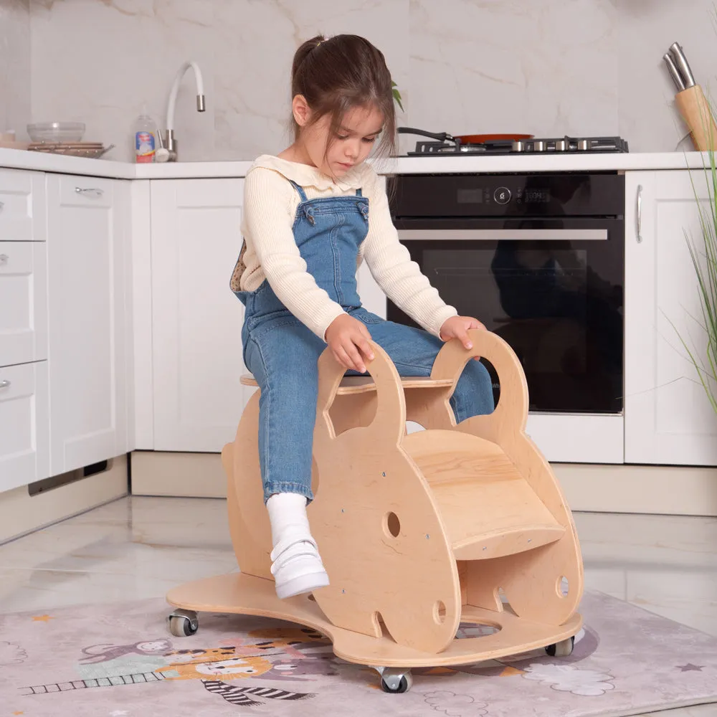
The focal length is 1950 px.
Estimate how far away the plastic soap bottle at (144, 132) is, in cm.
598.0
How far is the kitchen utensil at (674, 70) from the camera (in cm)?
582.2
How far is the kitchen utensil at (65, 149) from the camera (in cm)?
547.7
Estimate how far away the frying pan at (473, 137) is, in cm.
555.6
